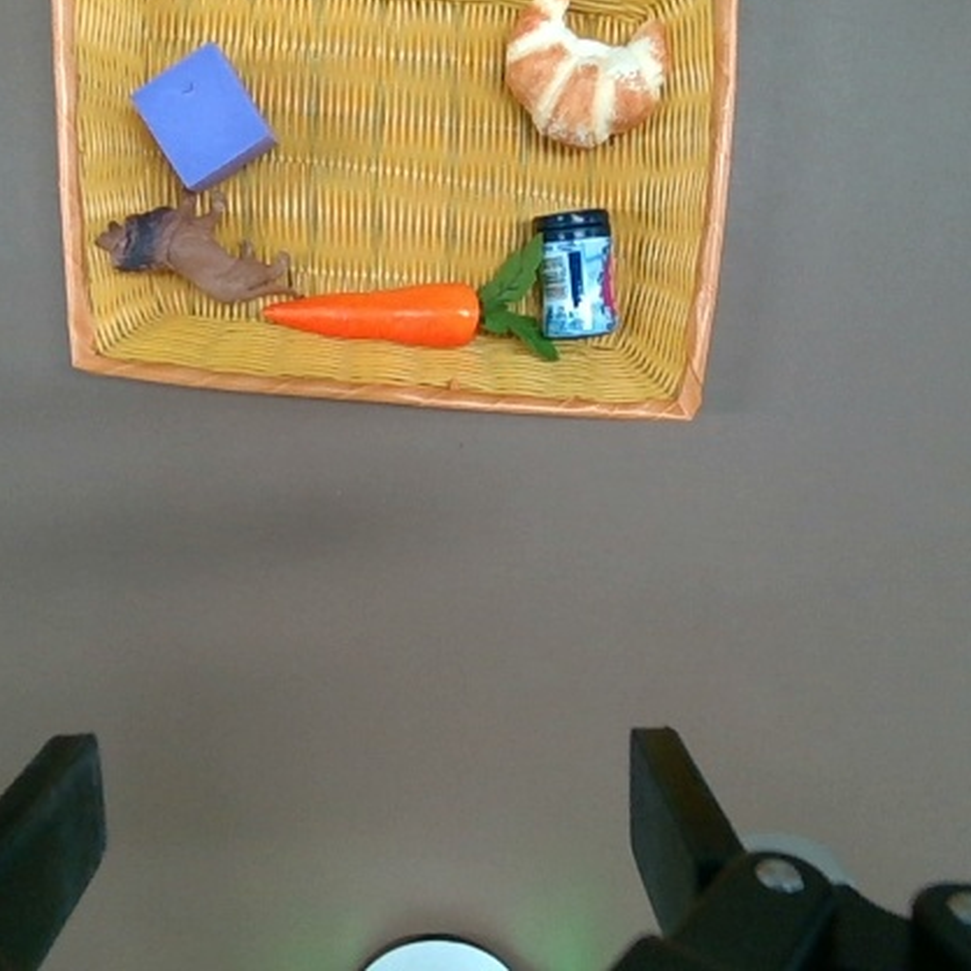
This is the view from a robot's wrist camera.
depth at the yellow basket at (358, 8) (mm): 574
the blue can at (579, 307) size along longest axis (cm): 7.6
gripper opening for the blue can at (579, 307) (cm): 4.5
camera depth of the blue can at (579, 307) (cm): 56.3
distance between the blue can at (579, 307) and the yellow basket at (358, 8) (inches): 9.4
